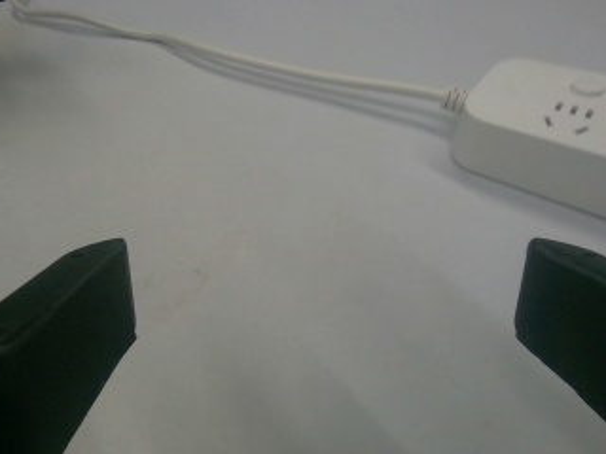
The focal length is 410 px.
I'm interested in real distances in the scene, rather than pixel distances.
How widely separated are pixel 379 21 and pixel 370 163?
0.608 ft

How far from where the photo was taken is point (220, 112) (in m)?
0.272

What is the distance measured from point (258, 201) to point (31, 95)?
225mm

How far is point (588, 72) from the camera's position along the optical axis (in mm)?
219

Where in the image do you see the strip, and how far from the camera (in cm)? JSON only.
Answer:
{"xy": [580, 131], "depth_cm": 18.6}

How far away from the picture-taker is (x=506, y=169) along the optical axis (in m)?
0.204

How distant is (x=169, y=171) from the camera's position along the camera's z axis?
23.5 centimetres

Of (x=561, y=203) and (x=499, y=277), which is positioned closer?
(x=499, y=277)

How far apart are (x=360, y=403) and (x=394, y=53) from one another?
0.257 m

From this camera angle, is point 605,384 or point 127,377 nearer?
point 605,384

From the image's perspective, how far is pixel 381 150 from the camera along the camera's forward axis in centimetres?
23.5

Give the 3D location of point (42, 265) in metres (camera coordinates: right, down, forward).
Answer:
(-0.126, 0.019, 0.191)

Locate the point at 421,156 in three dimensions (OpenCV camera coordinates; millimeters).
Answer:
(65, -39, 231)

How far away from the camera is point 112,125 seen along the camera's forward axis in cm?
27.0

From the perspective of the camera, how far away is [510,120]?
0.195 meters

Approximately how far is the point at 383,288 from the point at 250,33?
271mm

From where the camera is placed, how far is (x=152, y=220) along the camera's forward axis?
20.9 cm

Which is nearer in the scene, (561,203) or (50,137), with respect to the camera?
(561,203)
